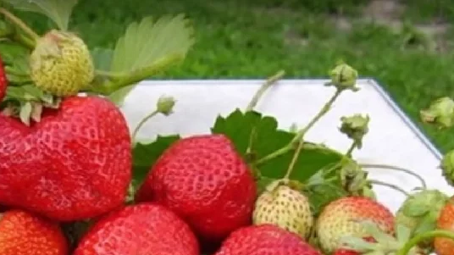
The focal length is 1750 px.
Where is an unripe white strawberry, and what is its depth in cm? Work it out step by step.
Position in the image: (285, 208)
Opposite edges: (259, 196), (312, 224)
Span in pixels = sqrt((312 - 259)**2 + (224 - 196)**2) = 60 px
Real span ~ 2.0 cm
Distance = focal length * real span / span in pixels = 1750 * 2.0 / 60 = 58.3 cm
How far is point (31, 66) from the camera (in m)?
0.563
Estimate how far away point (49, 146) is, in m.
0.551
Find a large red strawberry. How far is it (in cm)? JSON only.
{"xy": [52, 159], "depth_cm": 55.3}
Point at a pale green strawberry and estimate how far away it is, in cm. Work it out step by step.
Position in the image: (350, 220)
Opposite edges: (316, 231), (388, 209)
Span in pixels = sqrt((388 - 316)**2 + (231 - 209)**2) = 75 px
Real span ~ 2.5 cm
Distance = focal length * real span / span in pixels = 1750 * 2.5 / 75 = 58.3 cm
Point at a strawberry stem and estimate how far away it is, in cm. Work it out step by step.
Position in the image: (307, 128)
Opposite edges: (283, 177), (337, 88)
Span in pixels = sqrt((337 - 283)**2 + (177 - 88)**2) = 104 px
Real span ~ 3.7 cm
Distance = focal length * real span / span in pixels = 1750 * 3.7 / 104 = 62.3 cm
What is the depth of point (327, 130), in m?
0.794
